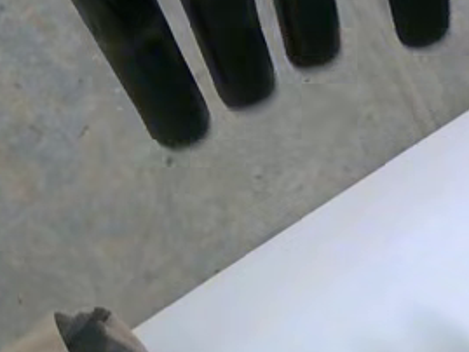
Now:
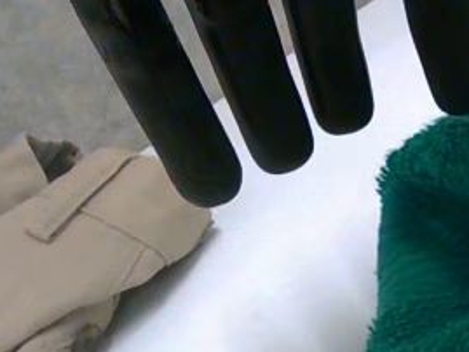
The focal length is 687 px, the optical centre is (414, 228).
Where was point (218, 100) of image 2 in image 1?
[254, 248]
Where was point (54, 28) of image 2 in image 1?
[92, 182]
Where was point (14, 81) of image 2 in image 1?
[49, 234]
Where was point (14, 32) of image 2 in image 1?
[52, 186]
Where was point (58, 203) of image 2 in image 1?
out of view
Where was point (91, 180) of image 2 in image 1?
out of view
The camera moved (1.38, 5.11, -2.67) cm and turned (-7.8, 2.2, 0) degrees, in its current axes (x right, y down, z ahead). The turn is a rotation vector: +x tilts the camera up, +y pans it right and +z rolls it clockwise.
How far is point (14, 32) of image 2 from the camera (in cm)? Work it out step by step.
Match in image 1: (52, 186)
Lens distortion: too large to triangulate
Depth by eye ≈ 52.8 cm
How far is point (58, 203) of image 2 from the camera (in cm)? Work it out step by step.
Match in image 1: out of view, so can't triangulate
Depth by eye ≈ 28.5 cm
